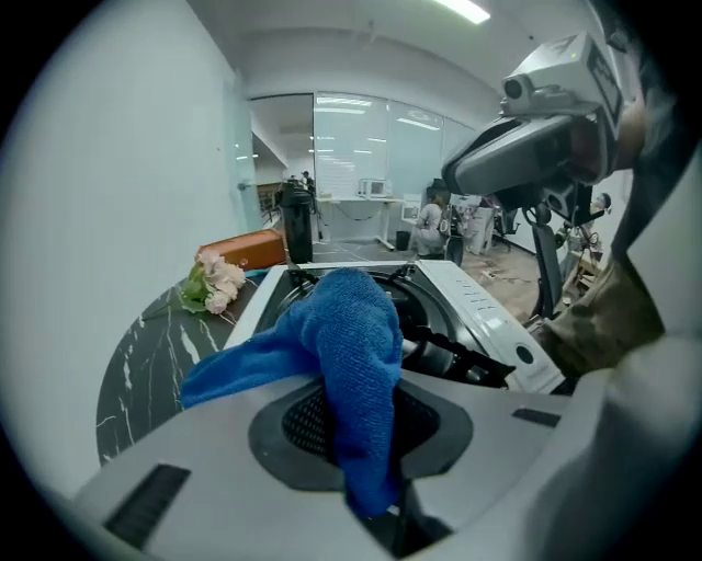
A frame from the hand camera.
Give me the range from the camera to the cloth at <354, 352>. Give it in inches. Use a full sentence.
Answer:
The distance between the lens and the cloth at <354, 352> is 2.7 inches.
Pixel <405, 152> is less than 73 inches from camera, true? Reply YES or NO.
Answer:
NO.
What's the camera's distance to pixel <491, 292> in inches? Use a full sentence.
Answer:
The camera is separated from pixel <491, 292> by 63.9 inches.
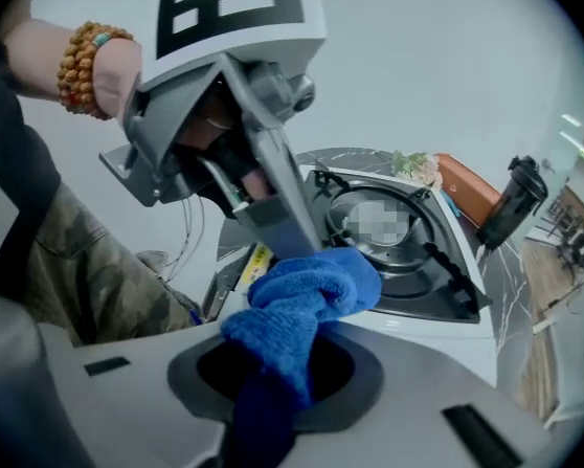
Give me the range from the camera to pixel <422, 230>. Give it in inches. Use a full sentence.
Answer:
The distance between the lens and pixel <422, 230> is 6.3 inches.
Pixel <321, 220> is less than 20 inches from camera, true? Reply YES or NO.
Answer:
YES.
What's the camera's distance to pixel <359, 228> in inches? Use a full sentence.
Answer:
The camera is separated from pixel <359, 228> by 6.6 inches.
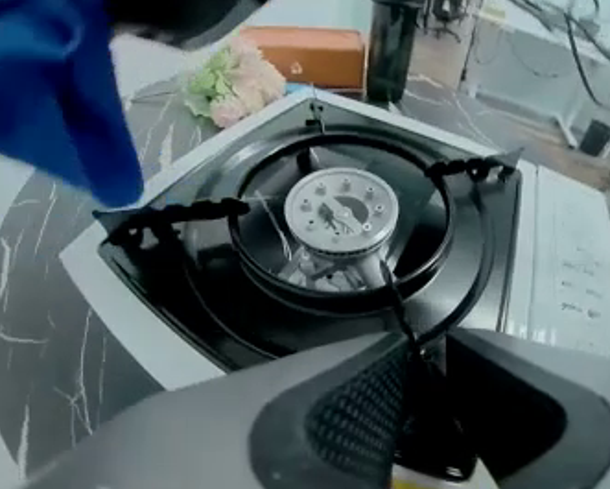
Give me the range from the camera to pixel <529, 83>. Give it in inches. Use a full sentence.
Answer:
The distance between the lens and pixel <529, 83> is 62.3 inches.
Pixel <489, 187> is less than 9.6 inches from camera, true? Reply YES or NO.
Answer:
YES.
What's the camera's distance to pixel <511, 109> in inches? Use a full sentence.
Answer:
The camera is separated from pixel <511, 109> by 73.1 inches.
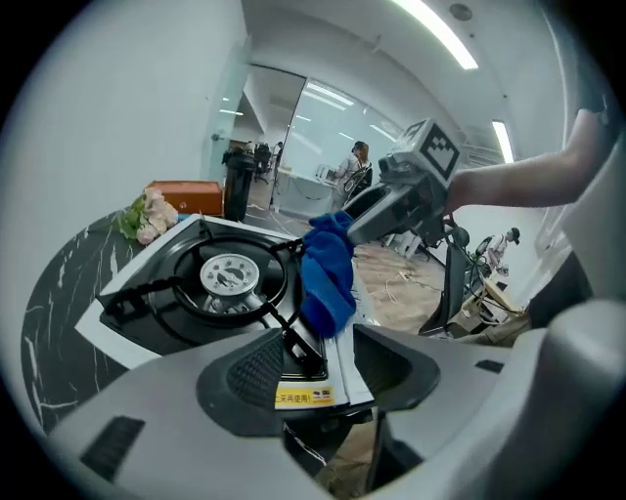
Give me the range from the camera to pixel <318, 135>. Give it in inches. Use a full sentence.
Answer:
The distance between the lens and pixel <318, 135> is 86.0 inches.
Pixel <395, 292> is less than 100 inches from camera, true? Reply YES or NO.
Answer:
YES.
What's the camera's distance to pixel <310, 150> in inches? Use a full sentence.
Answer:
The camera is separated from pixel <310, 150> by 90.6 inches.
